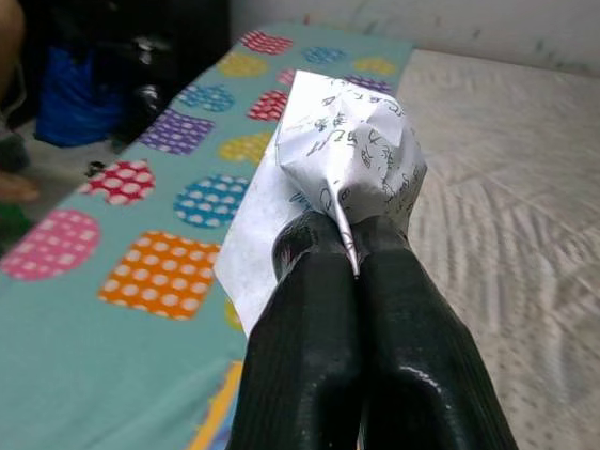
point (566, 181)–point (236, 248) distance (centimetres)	85.4
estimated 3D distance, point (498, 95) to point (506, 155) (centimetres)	29.7
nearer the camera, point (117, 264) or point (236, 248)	point (236, 248)
